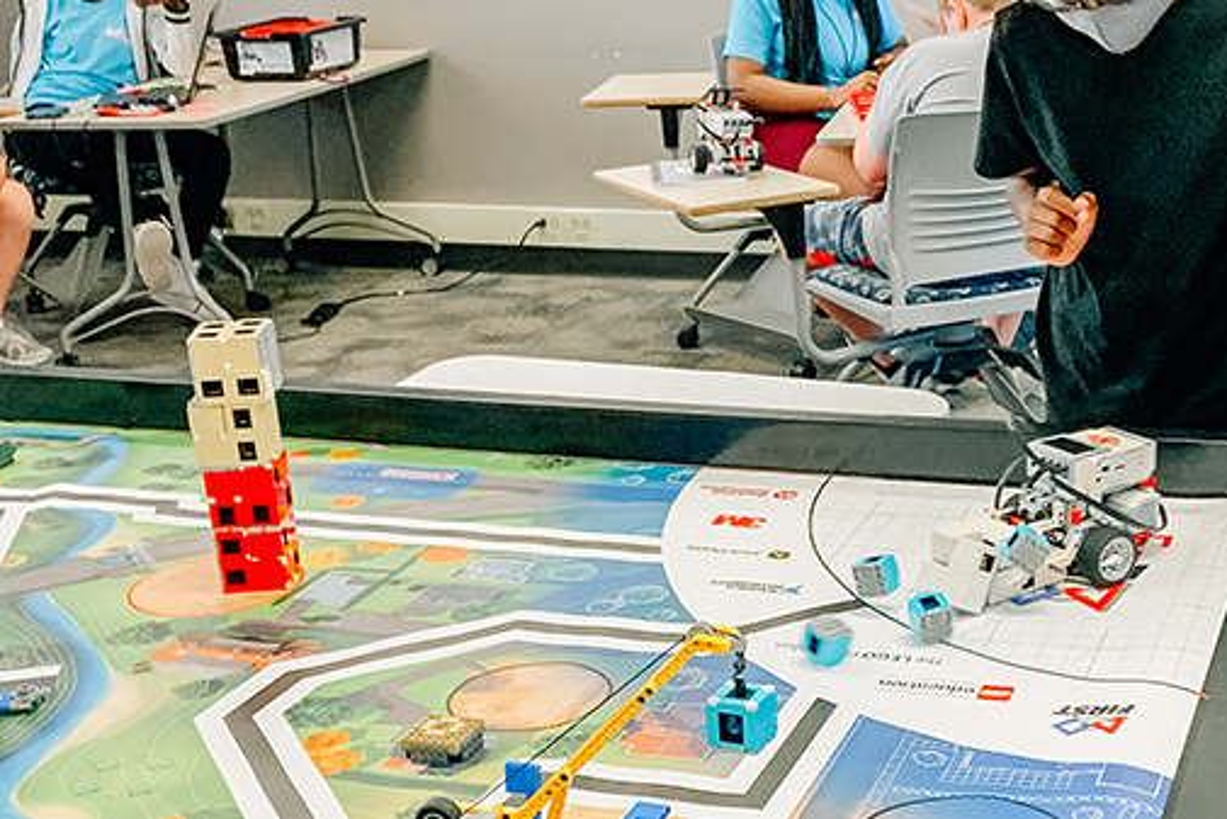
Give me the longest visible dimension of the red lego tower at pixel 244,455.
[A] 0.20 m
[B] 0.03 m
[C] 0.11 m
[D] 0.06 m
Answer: A
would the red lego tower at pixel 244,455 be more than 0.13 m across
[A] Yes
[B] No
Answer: B
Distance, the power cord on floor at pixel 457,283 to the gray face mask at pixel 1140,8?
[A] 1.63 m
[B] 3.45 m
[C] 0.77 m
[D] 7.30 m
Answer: B
